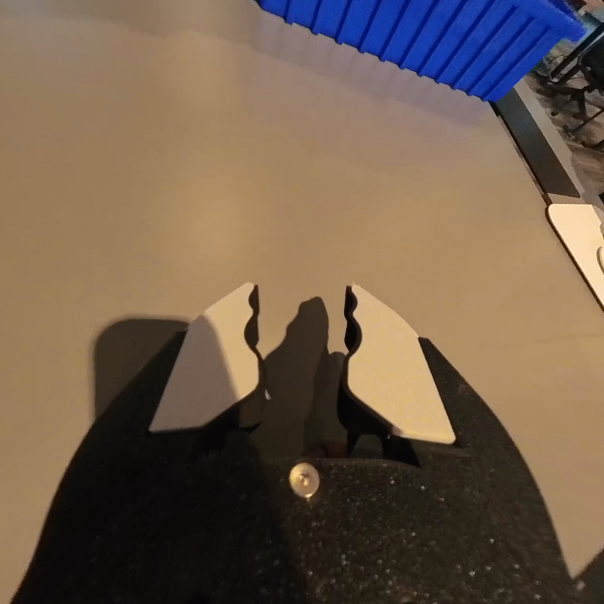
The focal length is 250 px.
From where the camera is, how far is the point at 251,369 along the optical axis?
0.256 ft

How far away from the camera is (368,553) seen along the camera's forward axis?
4.1cm

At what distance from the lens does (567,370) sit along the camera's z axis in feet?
0.785

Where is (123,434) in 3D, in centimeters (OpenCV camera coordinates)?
(-4.2, 3.1, 6.0)

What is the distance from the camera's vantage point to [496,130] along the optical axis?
1.227 feet

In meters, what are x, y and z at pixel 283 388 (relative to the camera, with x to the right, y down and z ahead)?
(-0.011, 0.051, 0.149)

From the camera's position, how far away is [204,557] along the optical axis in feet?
0.133

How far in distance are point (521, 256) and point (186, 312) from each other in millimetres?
342

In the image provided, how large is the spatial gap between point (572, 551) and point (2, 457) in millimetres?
333

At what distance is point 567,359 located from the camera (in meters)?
0.245

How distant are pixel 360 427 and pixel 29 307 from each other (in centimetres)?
16.0

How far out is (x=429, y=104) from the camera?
1.091ft

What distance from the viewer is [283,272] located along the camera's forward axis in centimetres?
17.6

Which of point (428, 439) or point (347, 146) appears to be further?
point (347, 146)

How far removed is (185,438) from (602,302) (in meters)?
0.450

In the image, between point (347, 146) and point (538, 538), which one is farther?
point (347, 146)

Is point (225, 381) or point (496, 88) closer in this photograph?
point (225, 381)

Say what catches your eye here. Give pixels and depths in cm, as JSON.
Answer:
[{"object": "beige table", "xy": [196, 163], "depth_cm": 18.3}]
